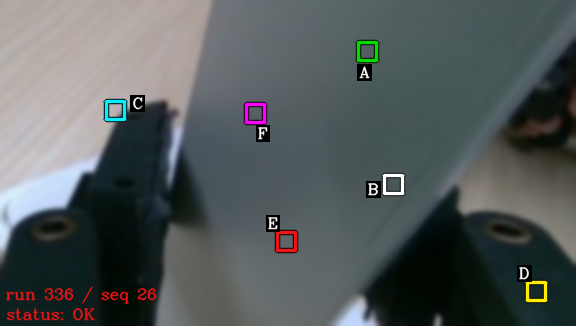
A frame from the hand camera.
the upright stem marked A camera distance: 6 centimetres
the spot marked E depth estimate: 8 centimetres
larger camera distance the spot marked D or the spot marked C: the spot marked C
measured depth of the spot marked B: 6 centimetres
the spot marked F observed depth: 8 centimetres
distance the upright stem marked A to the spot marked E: 3 centimetres
